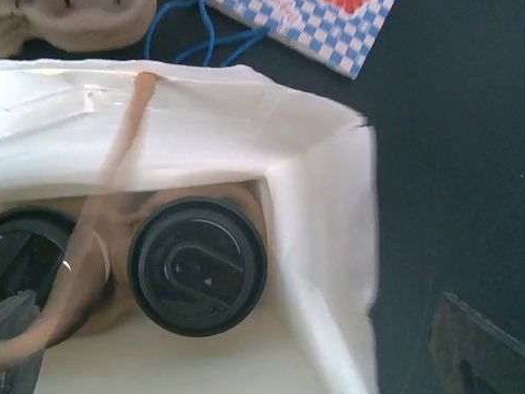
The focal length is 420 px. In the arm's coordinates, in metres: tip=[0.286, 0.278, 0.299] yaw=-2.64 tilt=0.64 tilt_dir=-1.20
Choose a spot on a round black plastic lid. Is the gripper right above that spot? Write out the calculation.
Round black plastic lid: pixel (199, 254)
Going straight down, the gripper lands at: (210, 273)
Error right in the picture: about -0.007 m
Error up in the picture: about 0.011 m
Picture right, in the arm's axes = (cos(yaw), sin(yaw)) = (cos(-2.64), sin(-2.64)) = (-0.877, -0.481)
Picture up, in the arm's axes = (-sin(yaw), cos(yaw)) = (0.481, -0.877)
Move = error right * picture right + error up * picture up = -0.007 * (-0.877, -0.481) + 0.011 * (0.481, -0.877) = (0.011, -0.006) m
Target = tip + move = (0.286, 0.278) + (0.011, -0.006) = (0.297, 0.272) m
Distance to move = sqrt(0.011^2 + (-0.006)^2) = 0.013 m
Lined up (within 0.02 m)? 0.013 < 0.02, so yes
